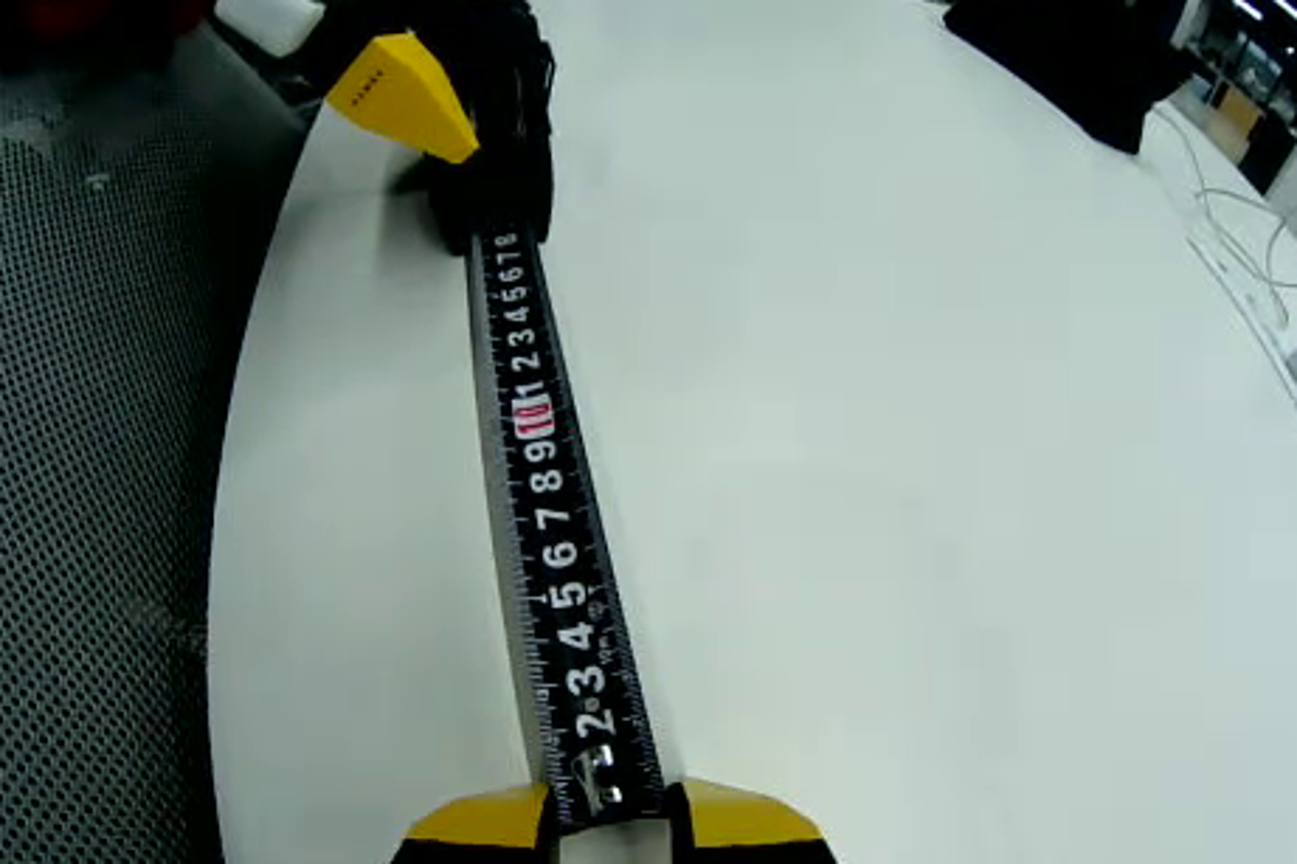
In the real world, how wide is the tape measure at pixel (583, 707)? 2.6 cm
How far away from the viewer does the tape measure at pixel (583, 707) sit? 12.2 cm
